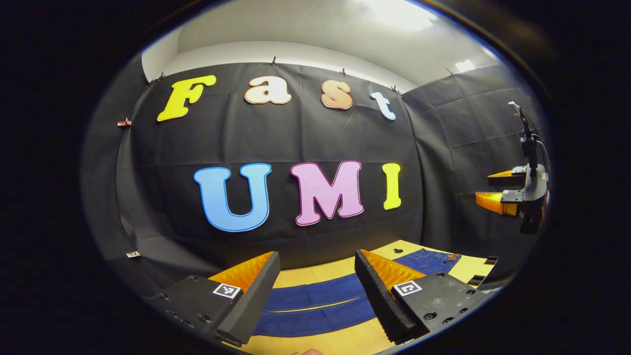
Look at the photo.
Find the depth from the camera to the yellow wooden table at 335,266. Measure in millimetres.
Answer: Around 723 millimetres.
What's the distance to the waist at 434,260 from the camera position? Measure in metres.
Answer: Around 0.545 metres.
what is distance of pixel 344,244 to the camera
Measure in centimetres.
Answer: Around 74.1 centimetres.
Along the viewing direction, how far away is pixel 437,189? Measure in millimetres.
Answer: Around 874 millimetres.
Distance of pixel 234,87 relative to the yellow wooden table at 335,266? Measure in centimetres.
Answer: Around 116.8 centimetres.
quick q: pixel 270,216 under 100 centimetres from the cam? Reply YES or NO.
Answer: YES.
